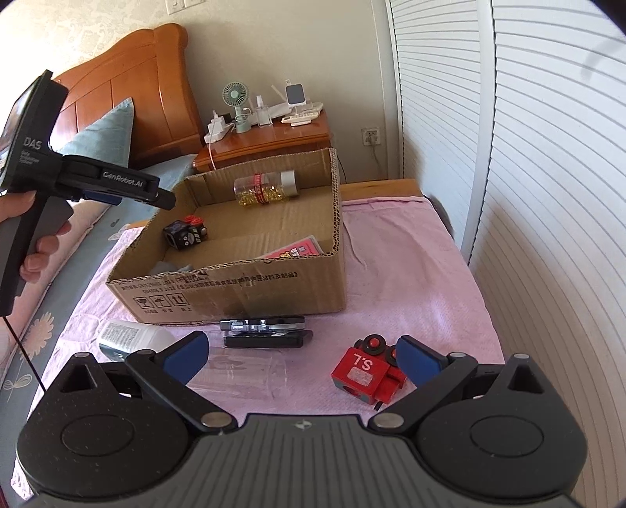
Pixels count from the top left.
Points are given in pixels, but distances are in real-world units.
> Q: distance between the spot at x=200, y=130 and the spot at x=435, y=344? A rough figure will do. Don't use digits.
One hundred seventeen centimetres
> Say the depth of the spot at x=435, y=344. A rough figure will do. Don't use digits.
Twenty-four centimetres
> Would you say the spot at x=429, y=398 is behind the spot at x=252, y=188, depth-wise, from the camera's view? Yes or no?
No
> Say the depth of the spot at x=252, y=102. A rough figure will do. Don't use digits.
One hundred ten centimetres
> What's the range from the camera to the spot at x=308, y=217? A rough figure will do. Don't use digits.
Thirty-nine centimetres
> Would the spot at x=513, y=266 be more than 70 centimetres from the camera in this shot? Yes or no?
No
